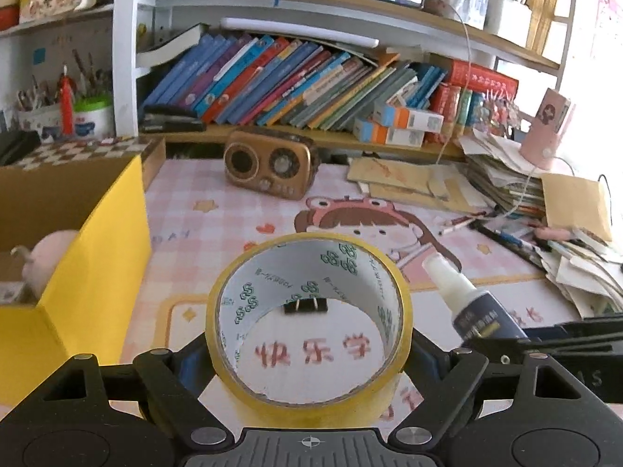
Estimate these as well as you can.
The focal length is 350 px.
- Does the brown retro radio miss out on being the less distant of it and the yellow tape roll from the lens?
- Yes
- In a depth map where nearer surfaces are rendered brighter, which of the brown retro radio or the yellow tape roll would appear darker?
- The brown retro radio
- With y measured downward from the top of the image, whose center has the higher y number, the brown retro radio or the yellow tape roll?
- The yellow tape roll
- Suppose a robot drags the yellow box at (x=104, y=286) a little to the right. Relative to the image, is that away from the centre or toward the centre?
- Toward the centre
- For someone being photographed and looking back at this camera, is the yellow box at (x=104, y=286) on their right or left?
- Right
